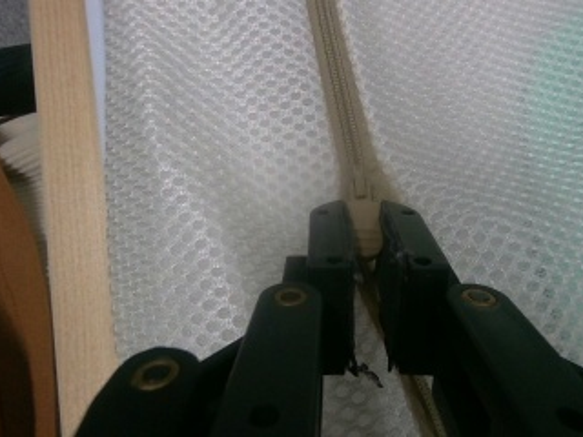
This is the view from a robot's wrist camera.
Input: Depth of the zipper near <337, 93> from the viewer (cm)?
Output: 12.0cm
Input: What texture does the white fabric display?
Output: The white fabric has a mesh texture with many small, regularly spaced holes.
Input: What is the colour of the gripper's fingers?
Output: Black
Input: Which is nearer to the camera, would you say: the point at <534, 241> or the point at <35, 186>?
Output: The point at <534, 241>
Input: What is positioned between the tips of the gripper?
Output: A beige zipper slider
Input: I need to know which is nearer the camera, the point at <529, 230> or the point at <350, 210>.
Output: The point at <350, 210>
Input: How far away from the viewer does the point at <259, 326> sit (cm)?
Output: 6.4cm
